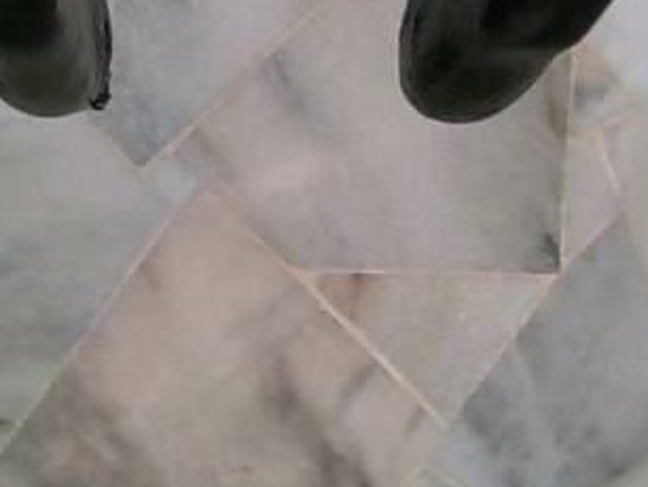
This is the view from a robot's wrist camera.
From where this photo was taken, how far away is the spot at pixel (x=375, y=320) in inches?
28.5 inches

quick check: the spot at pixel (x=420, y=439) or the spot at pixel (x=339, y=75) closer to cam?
the spot at pixel (x=339, y=75)

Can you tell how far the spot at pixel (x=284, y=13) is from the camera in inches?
25.1 inches

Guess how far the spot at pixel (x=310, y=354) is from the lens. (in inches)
28.2 inches

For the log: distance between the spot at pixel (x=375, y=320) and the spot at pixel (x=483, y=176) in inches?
5.9 inches

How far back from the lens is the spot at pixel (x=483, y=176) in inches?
28.2 inches

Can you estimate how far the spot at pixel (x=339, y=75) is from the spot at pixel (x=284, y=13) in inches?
2.6 inches

